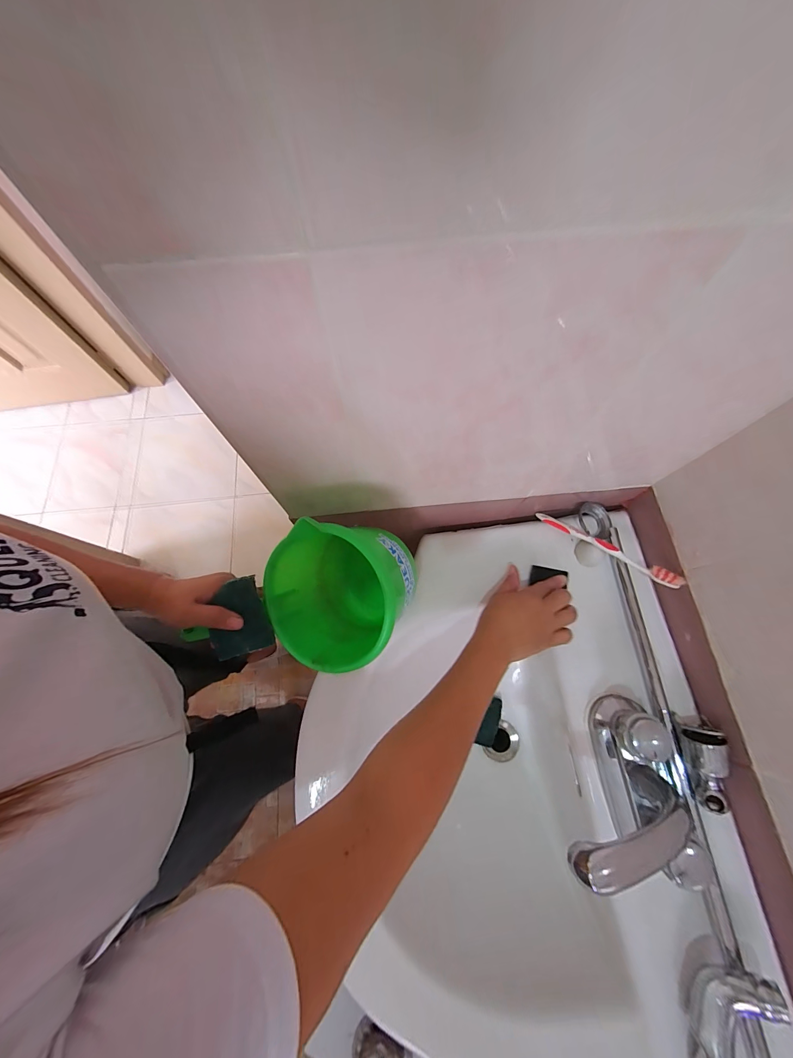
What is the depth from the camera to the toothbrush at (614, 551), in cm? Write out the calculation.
Edge pixels: (537, 518), (684, 586)
True size across the line of sight: about 20.9 cm
Apparent size = sqrt((684 - 537)^2 + (586 - 518)^2) = 162 px
Focal length: about 350 px
Depth = focal length * true size / apparent size = 350 * 20.9 / 162 = 45.2 cm
